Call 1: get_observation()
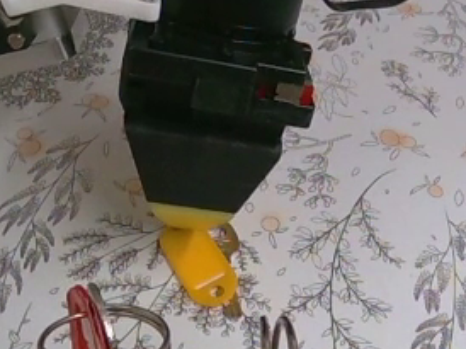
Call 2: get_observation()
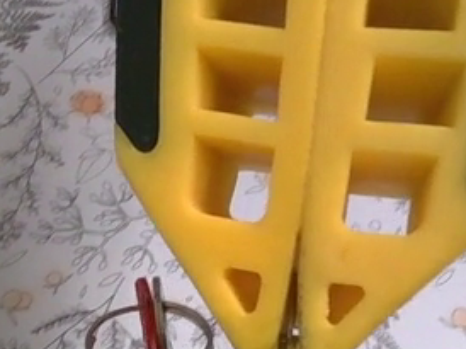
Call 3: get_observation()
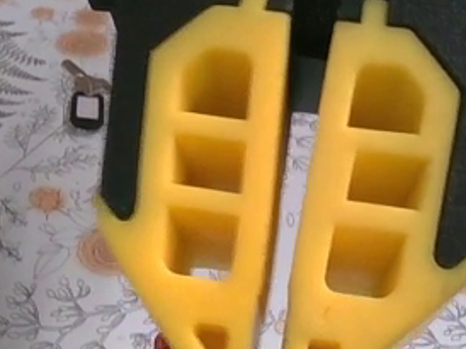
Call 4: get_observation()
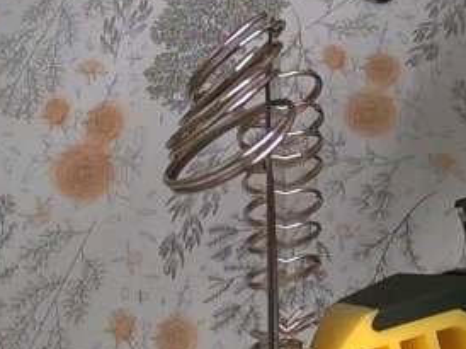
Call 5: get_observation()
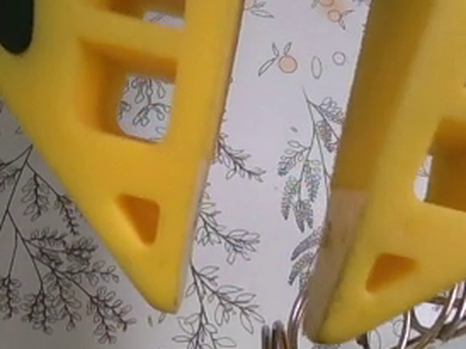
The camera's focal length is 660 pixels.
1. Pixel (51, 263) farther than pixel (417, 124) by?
6.6 inches, approximately.
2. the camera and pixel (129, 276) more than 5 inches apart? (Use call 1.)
yep
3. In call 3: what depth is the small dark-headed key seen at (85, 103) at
The depth is 18.2 inches.
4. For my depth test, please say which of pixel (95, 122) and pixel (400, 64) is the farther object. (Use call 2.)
Pixel (95, 122) sits farther back.
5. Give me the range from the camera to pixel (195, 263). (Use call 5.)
9.5 inches from the camera.
